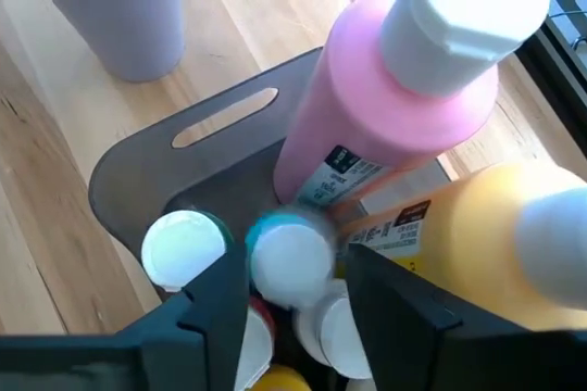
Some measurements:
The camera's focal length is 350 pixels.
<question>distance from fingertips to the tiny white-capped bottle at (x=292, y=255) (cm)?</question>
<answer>0.7 cm</answer>
